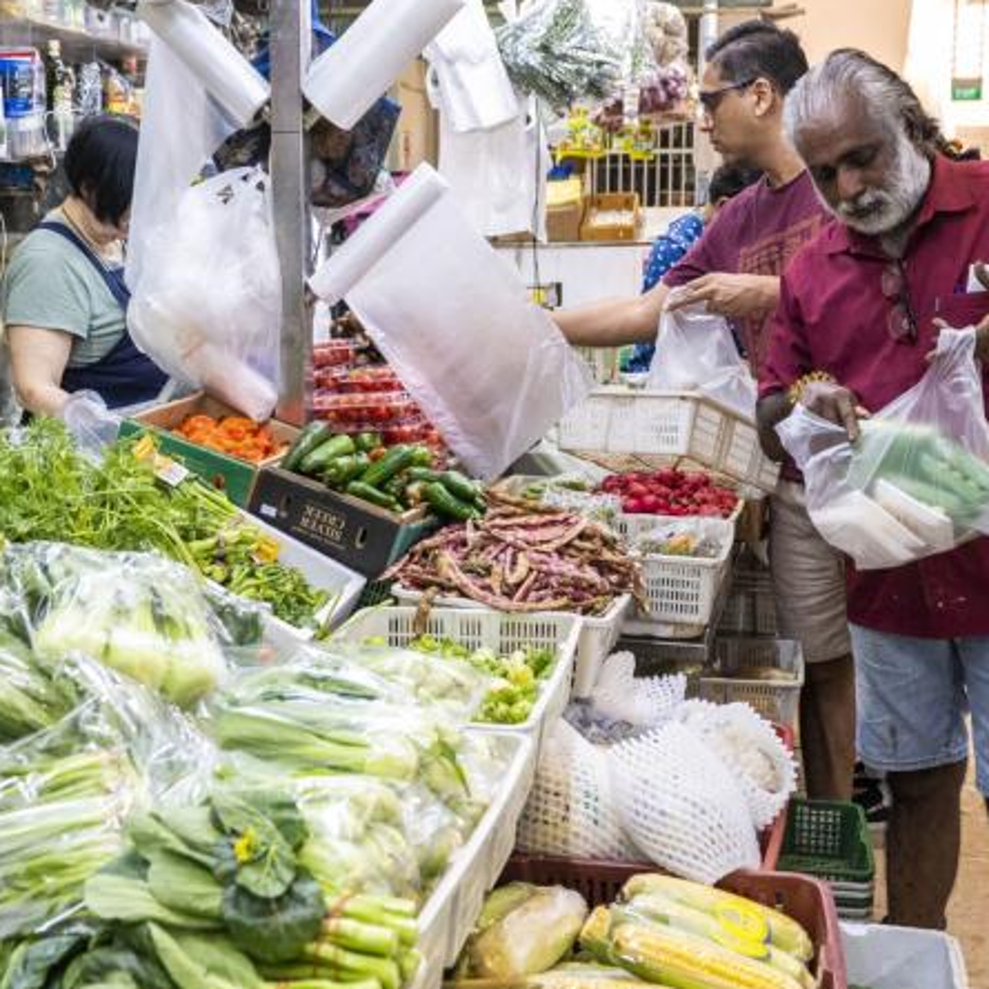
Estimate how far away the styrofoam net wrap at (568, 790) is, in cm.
256.1
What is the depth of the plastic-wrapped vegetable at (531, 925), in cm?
228.3
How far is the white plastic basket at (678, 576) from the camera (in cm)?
351.6
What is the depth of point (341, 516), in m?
3.238
